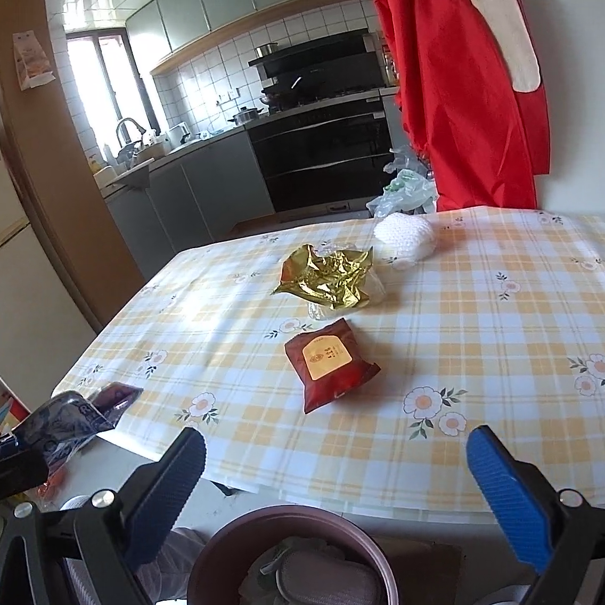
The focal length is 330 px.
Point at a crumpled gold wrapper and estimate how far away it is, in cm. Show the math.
Pixel: (330, 280)
Opposite edges: (280, 276), (367, 280)
Size in the image = √((367 - 280)² + (280 - 276)²) = 87 px
True size ≈ 12.5 cm
Depth = focal length · true size / size in the image = 330 · 12.5 / 87 = 47.4 cm
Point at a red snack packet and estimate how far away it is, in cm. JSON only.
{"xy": [329, 365], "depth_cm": 33.6}
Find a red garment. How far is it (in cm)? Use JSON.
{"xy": [470, 94], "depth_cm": 44.0}
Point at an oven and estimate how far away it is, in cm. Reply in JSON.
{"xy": [320, 157], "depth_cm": 189.4}
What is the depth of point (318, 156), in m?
1.89
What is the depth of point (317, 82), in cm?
183.4
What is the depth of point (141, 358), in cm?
50.6
